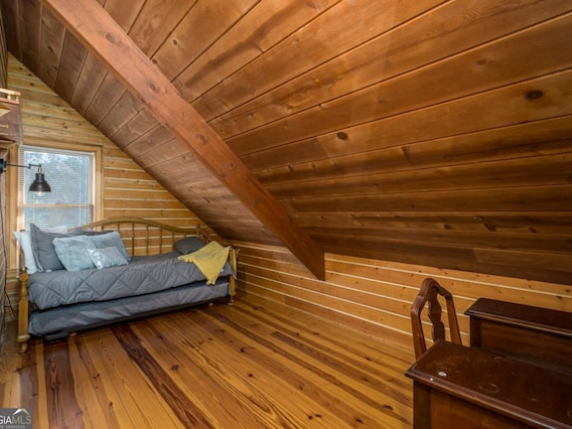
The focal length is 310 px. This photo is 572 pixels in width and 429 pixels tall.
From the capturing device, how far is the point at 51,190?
3489mm

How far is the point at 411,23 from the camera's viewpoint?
108cm

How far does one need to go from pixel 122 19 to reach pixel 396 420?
265 centimetres

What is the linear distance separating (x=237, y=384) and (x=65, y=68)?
3000mm

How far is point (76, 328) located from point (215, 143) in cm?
202

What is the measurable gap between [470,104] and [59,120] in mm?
3992

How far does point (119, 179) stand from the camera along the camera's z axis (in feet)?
12.7

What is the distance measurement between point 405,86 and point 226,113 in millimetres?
1179

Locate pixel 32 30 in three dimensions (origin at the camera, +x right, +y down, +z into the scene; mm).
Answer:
(-1992, -1447, 2503)

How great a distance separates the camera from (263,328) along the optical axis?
9.74 feet

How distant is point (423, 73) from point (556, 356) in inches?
49.7

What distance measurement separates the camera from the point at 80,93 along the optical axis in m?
3.09

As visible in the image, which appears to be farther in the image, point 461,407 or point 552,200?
point 552,200

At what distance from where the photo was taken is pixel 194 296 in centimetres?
340

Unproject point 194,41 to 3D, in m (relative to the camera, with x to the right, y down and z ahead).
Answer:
(-0.48, -0.90, 1.65)

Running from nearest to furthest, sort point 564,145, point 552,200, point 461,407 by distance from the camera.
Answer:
point 461,407 → point 564,145 → point 552,200

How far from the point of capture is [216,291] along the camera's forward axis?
3579 millimetres

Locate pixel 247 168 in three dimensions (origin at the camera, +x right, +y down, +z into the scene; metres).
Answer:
(-0.30, -0.36, 2.46)

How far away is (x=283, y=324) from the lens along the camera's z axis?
3.07 meters

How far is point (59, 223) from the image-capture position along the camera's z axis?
3.57m

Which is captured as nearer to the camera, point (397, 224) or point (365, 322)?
point (397, 224)

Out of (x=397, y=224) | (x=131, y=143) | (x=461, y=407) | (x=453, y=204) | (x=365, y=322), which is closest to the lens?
(x=461, y=407)

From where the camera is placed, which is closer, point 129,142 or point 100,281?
point 100,281
